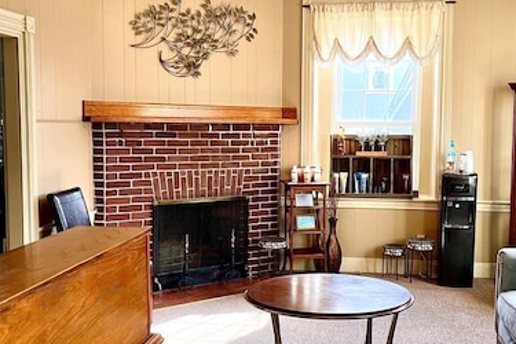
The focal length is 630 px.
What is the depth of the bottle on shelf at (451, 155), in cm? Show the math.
Endpoints: (452, 139), (450, 172)
Actual span ≈ 28.5 cm
Span in the image = √((452 - 450)² + (172 - 139)²) = 33 px
Distance from the camera = focal length · actual span / span in the image = 630 · 28.5 / 33 = 544.1 cm
